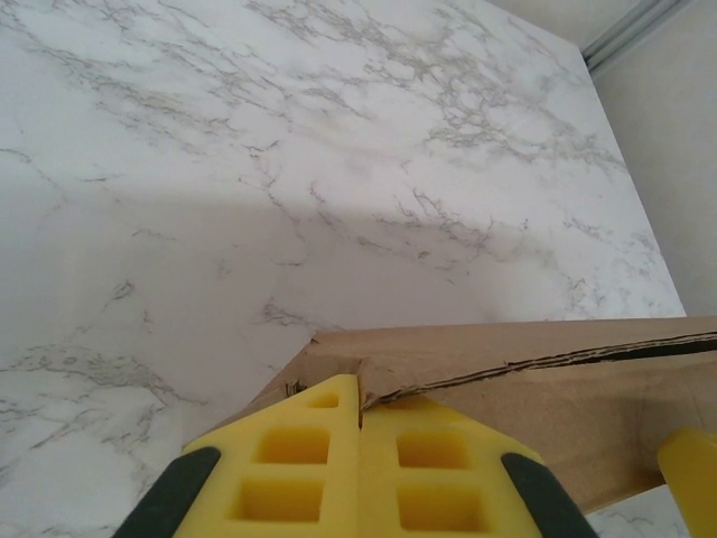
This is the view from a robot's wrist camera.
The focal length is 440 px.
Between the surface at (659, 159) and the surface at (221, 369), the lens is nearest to the surface at (221, 369).
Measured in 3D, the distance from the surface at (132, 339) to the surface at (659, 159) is 29.3 in.
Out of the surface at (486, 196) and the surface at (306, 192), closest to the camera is the surface at (306, 192).
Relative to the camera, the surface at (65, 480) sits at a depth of 8.0 in.
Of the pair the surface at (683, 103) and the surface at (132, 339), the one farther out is the surface at (683, 103).
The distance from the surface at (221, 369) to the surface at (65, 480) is 3.4 in.
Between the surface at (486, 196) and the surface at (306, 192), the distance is 7.9 in.
